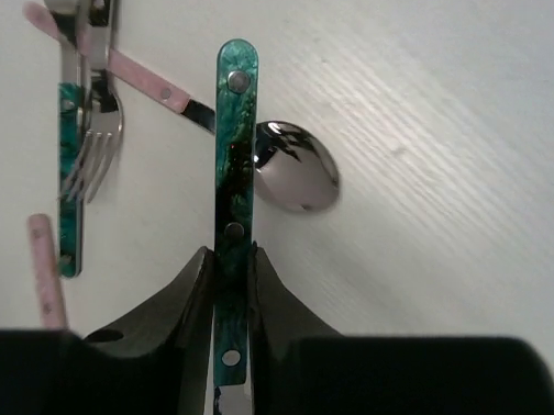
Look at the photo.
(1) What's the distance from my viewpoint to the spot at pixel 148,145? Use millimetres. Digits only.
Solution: 244
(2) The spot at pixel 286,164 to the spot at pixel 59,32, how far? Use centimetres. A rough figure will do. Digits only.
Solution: 15
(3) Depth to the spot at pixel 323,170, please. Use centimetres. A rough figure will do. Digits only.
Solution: 21
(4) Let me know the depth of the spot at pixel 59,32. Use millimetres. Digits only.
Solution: 238
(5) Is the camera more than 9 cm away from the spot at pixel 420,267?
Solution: Yes
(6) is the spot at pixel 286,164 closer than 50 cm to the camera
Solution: Yes
